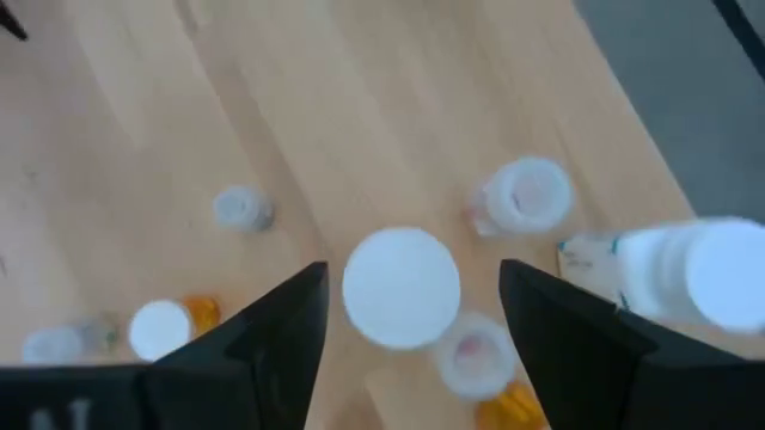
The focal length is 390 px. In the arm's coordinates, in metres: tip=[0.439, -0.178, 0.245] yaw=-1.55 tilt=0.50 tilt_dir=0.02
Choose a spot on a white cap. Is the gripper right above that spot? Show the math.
White cap: pixel (401, 287)
Going straight down, the gripper lands at: (411, 278)
Offset right in the image ≈ -0.004 m
Offset up in the image ≈ -0.003 m
Image right, in the arm's axes = (cos(yaw), sin(yaw)) = (cos(-1.55), sin(-1.55)) = (0.021, -1.000)
Image up, in the arm's axes = (-sin(yaw), cos(yaw)) = (1.000, 0.021)
Move = offset right × image right + offset up × image up = -0.004 × (0.021, -1.000) + (-0.003) × (1.000, 0.021) = (-0.003, 0.004) m
New position = tip + move = (0.439, -0.178) + (-0.003, 0.004) = (0.436, -0.174) m
Length of the move = √((-0.003)² + 0.004²) = 0.005 m
Lined up (within 0.02 m)? 0.005 < 0.02, so yes
